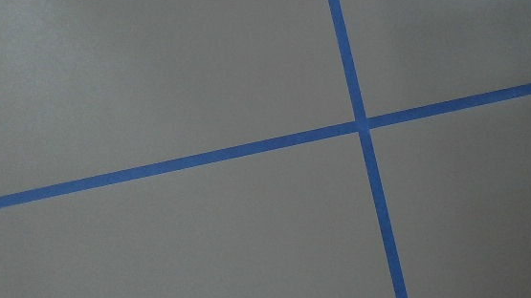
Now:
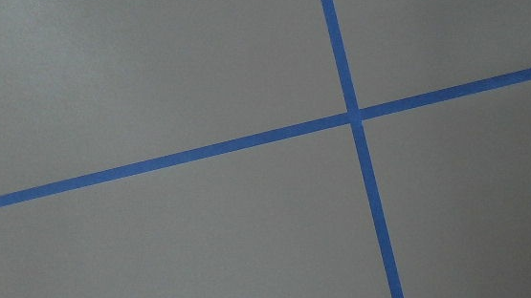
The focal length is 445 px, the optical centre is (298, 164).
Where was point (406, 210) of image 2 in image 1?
[411, 218]
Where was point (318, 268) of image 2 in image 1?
[323, 276]
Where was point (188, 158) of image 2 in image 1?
[196, 162]
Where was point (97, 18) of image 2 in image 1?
[107, 22]
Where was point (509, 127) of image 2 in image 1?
[511, 139]
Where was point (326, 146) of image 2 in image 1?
[334, 153]
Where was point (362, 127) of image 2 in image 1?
[369, 136]
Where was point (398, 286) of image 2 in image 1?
[403, 294]
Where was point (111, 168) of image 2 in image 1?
[116, 171]
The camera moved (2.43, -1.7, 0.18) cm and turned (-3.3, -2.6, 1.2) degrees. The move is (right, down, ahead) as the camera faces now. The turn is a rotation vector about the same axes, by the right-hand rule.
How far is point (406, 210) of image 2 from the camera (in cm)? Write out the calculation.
Match in image 1: (411, 218)
Lens distortion: small
With the camera's turn undone = (411, 218) rotated by (3.3, 2.6, -1.2) degrees = (433, 190)
Shift in x = 433 - 406 = 27 px
Pixels from centre = 433 - 298 = 135 px
Depth = (focal length · move right - pixels from centre · move ahead) / shift = (445 · 2.43 - 135 · 0.18) / 27 = (1081.35 - 24.3) / 27 = 1057.05 / 27 = 39.1 cm
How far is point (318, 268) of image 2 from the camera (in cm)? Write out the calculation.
Match in image 1: (323, 276)
Lens distortion: small
With the camera's turn undone = (323, 276) rotated by (3.3, 2.6, -1.2) degrees = (345, 249)
Shift in x = 345 - 318 = 27 px
Pixels from centre = 345 - 298 = 47 px
Depth = (focal length · move right - pixels from centre · move ahead) / shift = (445 · 2.43 - 47 · 0.18) / 27 = (1081.35 - 8.46) / 27 = 1072.89 / 27 = 39.7 cm
